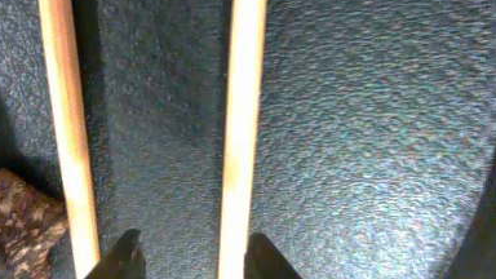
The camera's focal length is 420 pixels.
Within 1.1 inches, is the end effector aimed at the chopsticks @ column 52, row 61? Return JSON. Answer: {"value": false}
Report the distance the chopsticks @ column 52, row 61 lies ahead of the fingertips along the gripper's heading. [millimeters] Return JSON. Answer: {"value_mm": 24}
